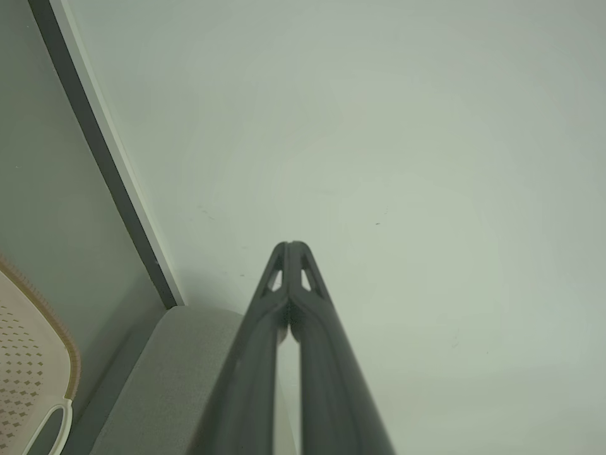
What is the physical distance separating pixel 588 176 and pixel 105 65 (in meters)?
0.905

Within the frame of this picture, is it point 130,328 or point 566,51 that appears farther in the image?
point 130,328

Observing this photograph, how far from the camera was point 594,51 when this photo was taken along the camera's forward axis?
1.641ft

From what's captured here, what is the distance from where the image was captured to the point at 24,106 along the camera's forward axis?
0.479m

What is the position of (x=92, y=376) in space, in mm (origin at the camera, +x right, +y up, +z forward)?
(-437, -310, 583)

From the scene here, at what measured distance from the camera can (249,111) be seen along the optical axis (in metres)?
0.548

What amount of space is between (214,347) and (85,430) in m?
0.269

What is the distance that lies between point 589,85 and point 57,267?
3.308 ft

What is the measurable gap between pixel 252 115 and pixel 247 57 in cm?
9.3

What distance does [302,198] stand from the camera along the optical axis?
63.7 cm

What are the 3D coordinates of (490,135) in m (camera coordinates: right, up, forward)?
(0.349, 0.171, 0.576)

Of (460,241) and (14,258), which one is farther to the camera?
(460,241)

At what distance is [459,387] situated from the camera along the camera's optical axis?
876 mm

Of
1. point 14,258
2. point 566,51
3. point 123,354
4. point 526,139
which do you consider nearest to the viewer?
point 14,258

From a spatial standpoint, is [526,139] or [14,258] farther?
[526,139]

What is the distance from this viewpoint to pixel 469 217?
653 mm

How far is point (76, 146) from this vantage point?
592 mm

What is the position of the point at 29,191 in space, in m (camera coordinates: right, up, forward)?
(-0.468, 0.064, 0.485)

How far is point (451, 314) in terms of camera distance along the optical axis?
0.753 m

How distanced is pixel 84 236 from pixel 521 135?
2.894 ft

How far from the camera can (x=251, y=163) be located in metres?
0.598

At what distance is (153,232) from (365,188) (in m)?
0.478

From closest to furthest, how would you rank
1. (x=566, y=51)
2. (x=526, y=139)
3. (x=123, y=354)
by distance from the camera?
(x=566, y=51), (x=526, y=139), (x=123, y=354)
